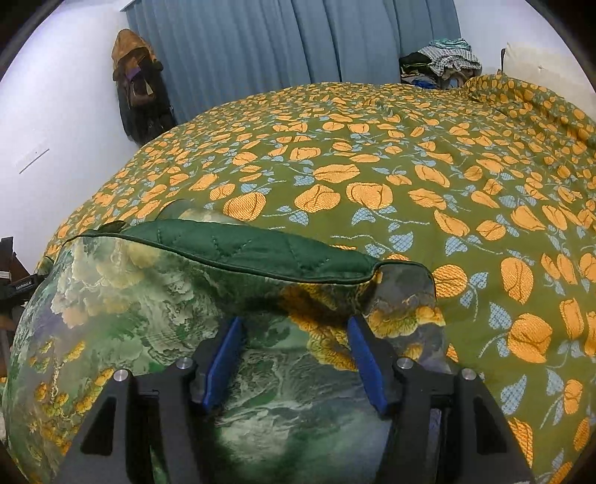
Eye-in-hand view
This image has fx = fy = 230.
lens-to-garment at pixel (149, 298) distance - 11.8 cm.
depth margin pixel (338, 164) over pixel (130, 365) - 17.0 cm.
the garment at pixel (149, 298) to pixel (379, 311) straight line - 13.3 cm.
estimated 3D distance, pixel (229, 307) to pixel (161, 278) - 4.8 cm.
